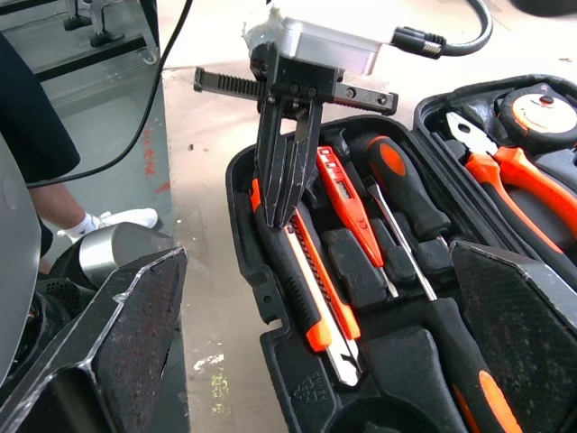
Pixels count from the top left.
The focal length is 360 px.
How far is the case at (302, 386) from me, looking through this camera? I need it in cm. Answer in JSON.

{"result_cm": 16.5}

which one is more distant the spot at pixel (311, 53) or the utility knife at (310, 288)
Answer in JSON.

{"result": "utility knife at (310, 288)"}

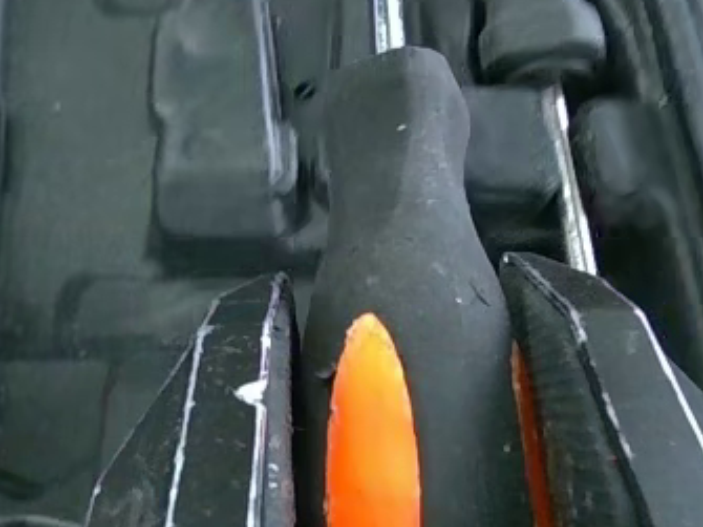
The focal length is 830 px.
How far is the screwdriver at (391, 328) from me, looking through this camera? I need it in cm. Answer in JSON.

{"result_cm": 7.9}

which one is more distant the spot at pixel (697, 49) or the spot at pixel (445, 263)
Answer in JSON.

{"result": "spot at pixel (697, 49)"}

